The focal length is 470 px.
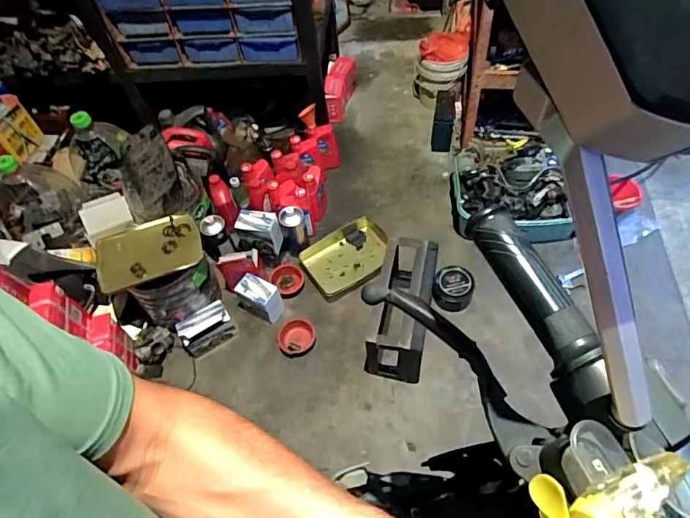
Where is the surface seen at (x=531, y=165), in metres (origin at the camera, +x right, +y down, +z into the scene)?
(0.653, -0.328, 1.643)

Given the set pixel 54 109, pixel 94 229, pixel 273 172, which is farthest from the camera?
pixel 54 109

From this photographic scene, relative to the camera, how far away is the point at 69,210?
5.304ft

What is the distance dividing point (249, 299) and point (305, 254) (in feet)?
0.99

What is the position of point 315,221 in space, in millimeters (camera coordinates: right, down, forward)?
(-113, -145, 1797)

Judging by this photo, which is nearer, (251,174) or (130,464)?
(130,464)

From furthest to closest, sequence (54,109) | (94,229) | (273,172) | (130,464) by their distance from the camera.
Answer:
(54,109)
(273,172)
(94,229)
(130,464)

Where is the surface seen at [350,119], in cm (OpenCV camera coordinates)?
(2.3, -63.3, 212.3)

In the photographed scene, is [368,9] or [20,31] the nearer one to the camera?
[20,31]

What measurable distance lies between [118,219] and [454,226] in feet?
4.01

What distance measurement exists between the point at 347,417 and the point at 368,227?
0.71 m

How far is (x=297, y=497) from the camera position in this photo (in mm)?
338

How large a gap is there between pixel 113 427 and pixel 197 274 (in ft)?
4.00

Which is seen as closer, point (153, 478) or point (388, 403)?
point (153, 478)

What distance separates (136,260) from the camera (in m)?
1.48

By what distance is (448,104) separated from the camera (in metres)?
2.05

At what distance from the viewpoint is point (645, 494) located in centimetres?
22.6

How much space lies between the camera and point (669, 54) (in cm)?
13.7

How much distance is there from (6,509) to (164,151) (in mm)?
1358

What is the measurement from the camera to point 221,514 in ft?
1.10

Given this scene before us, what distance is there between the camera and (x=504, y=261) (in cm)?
33.4

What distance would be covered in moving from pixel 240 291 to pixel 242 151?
0.78 meters

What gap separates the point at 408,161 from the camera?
1924 mm
